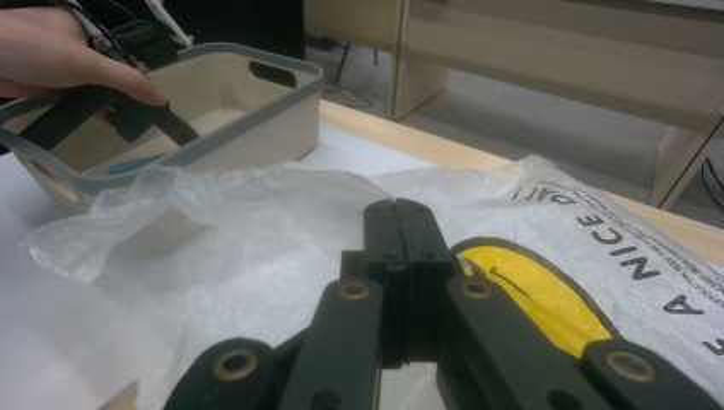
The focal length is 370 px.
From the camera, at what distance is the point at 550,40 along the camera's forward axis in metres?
1.384

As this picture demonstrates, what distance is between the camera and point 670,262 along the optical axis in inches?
8.68

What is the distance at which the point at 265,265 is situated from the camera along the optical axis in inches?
12.25

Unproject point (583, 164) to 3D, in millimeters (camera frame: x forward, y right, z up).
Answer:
(1747, 1048, 190)

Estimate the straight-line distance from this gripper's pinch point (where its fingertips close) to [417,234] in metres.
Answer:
0.023

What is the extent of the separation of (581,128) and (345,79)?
137.7cm

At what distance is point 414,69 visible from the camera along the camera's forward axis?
187.9 cm

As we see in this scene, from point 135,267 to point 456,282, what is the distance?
31.4 cm

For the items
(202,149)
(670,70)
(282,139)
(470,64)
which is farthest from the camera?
(470,64)

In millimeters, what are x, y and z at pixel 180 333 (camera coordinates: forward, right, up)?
(263, -129, -92)

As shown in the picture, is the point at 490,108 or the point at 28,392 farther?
the point at 490,108

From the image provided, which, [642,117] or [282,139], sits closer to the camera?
[282,139]

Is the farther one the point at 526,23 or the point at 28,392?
the point at 526,23

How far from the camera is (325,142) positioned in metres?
0.469

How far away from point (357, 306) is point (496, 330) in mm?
23

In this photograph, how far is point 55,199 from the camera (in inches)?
13.72

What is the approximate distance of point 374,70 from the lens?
7.997 ft

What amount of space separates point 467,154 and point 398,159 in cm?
9.9

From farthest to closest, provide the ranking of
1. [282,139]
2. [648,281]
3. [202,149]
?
[282,139] → [202,149] → [648,281]

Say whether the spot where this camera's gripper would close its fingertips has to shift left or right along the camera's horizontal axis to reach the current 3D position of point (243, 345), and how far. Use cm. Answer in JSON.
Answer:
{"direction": "left", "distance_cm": 2.8}

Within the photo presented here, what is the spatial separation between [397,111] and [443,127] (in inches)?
10.07

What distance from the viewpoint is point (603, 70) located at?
4.407 ft

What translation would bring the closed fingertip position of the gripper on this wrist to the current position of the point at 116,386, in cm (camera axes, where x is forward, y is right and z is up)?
(12.1, -16.4, -10.9)

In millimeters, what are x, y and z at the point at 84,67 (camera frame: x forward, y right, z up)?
(280, -211, 105)

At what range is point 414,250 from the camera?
3.26 inches

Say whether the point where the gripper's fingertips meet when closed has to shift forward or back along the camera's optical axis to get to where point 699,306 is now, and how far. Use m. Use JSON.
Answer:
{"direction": "forward", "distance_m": 0.088}

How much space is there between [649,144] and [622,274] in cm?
218.7
